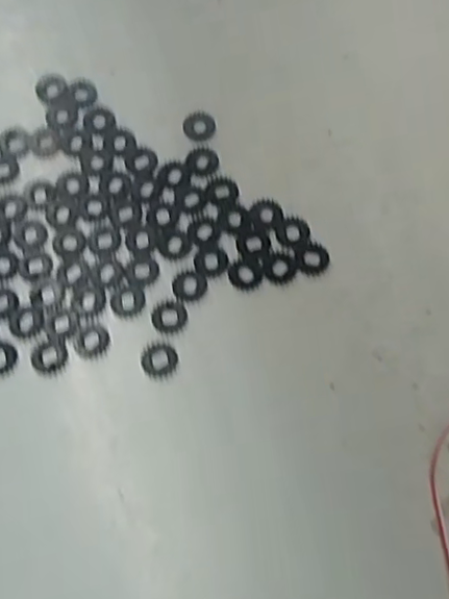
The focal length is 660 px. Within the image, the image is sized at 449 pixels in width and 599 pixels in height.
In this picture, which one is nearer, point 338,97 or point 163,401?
point 163,401

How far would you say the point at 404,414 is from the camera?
19.1 cm

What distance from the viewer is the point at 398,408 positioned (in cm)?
19.1

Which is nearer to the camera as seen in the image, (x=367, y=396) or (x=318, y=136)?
(x=367, y=396)

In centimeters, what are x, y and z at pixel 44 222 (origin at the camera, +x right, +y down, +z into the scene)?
(-5.7, -2.5, 20.5)

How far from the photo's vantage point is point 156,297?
0.198 meters

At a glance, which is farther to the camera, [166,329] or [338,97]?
[338,97]

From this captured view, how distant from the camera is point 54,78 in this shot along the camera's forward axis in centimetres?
21.8

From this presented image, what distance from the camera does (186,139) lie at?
213mm

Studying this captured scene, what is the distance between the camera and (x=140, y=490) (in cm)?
18.3

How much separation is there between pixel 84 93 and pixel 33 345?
0.087m

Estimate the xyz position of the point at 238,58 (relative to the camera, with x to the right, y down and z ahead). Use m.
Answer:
(0.004, -0.083, 0.221)

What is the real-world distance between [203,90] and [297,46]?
0.118 ft

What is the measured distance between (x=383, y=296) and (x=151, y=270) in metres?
0.071

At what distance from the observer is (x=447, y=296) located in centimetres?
19.8

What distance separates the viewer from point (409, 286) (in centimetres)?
20.0

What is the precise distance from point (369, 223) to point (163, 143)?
7.1 cm

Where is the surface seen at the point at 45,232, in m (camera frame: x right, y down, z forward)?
(-0.057, -0.021, 0.204)

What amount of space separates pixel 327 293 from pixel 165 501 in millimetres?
76

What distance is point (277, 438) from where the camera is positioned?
18.9 cm

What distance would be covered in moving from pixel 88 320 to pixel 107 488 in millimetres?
48
